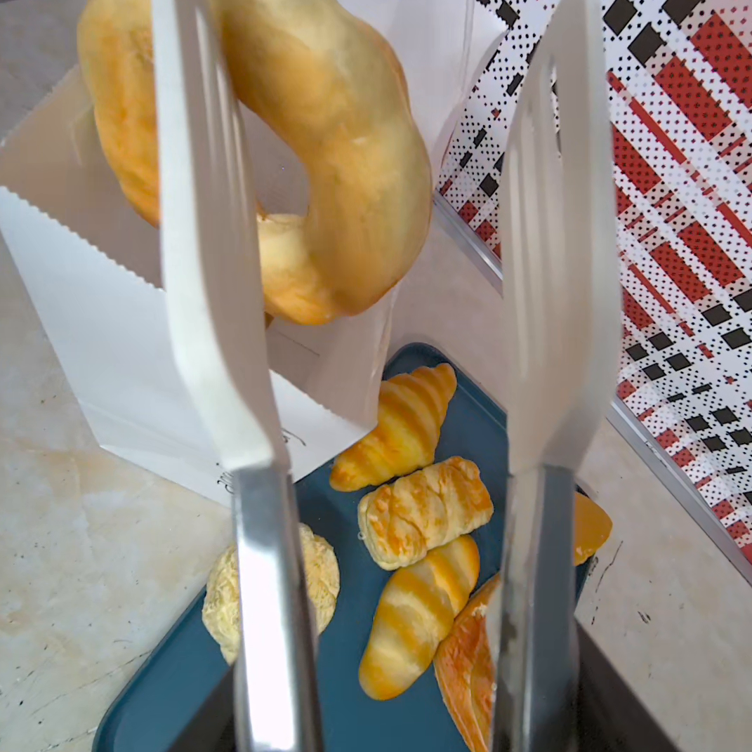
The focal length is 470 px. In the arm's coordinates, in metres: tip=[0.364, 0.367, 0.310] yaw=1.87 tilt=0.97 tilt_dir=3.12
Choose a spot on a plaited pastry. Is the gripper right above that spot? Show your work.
Plaited pastry: pixel (425, 510)
Going straight down, the gripper lands at: (406, 642)
Gap right in the picture ≈ 0.124 m
Gap up in the picture ≈ 0.069 m
Picture right, in the arm's axes = (cos(yaw), sin(yaw)) = (cos(1.87), sin(1.87)) = (-0.295, 0.956)
Picture up, in the arm's axes = (-sin(yaw), cos(yaw)) = (-0.956, -0.295)
Move = gap right × picture right + gap up × picture up = 0.124 × (-0.295, 0.956) + 0.069 × (-0.956, -0.295) = (-0.103, 0.098) m
New position = tip + move = (0.364, 0.367) + (-0.103, 0.098) = (0.261, 0.465) m
Distance to move = √((-0.103)² + 0.098²) = 0.142 m
Lined up (within 0.02 m)? 0.142 ≥ 0.02, so no
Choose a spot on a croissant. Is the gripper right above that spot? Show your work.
Croissant: pixel (399, 427)
Going straight down, the gripper lands at: (406, 642)
Gap right in the picture ≈ 0.101 m
Gap up in the picture ≈ 0.129 m
Picture right, in the arm's axes = (cos(yaw), sin(yaw)) = (cos(1.87), sin(1.87)) = (-0.295, 0.956)
Picture up, in the arm's axes = (-sin(yaw), cos(yaw)) = (-0.956, -0.295)
Move = gap right × picture right + gap up × picture up = 0.101 × (-0.295, 0.956) + 0.129 × (-0.956, -0.295) = (-0.153, 0.059) m
New position = tip + move = (0.364, 0.367) + (-0.153, 0.059) = (0.211, 0.426) m
Distance to move = √((-0.153)² + 0.059²) = 0.164 m
Lined up (within 0.02 m)? 0.164 ≥ 0.02, so no
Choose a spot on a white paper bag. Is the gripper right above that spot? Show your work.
White paper bag: pixel (93, 281)
Going straight down, the gripper lands at: (406, 642)
Gap right in the picture ≈ -0.079 m
Gap up in the picture ≈ 0.086 m
Picture right, in the arm's axes = (cos(yaw), sin(yaw)) = (cos(1.87), sin(1.87)) = (-0.295, 0.956)
Picture up, in the arm's axes = (-sin(yaw), cos(yaw)) = (-0.956, -0.295)
Move = gap right × picture right + gap up × picture up = -0.079 × (-0.295, 0.956) + 0.086 × (-0.956, -0.295) = (-0.059, -0.101) m
New position = tip + move = (0.364, 0.367) + (-0.059, -0.101) = (0.305, 0.266) m
Distance to move = √((-0.059)² + (-0.101)²) = 0.117 m
Lined up (within 0.02 m)? 0.117 ≥ 0.02, so no
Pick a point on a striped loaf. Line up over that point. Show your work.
Striped loaf: pixel (417, 617)
Going straight down, the gripper lands at: (406, 642)
Gap right in the picture ≈ 0.122 m
Gap up in the picture ≈ -0.002 m
Picture right, in the arm's axes = (cos(yaw), sin(yaw)) = (cos(1.87), sin(1.87)) = (-0.295, 0.956)
Picture up, in the arm's axes = (-sin(yaw), cos(yaw)) = (-0.956, -0.295)
Move = gap right × picture right + gap up × picture up = 0.122 × (-0.295, 0.956) + (-0.002) × (-0.956, -0.295) = (-0.034, 0.117) m
New position = tip + move = (0.364, 0.367) + (-0.034, 0.117) = (0.330, 0.484) m
Distance to move = √((-0.034)² + 0.117²) = 0.122 m
Lined up to begin with (within 0.02 m)? 0.122 ≥ 0.02, so no
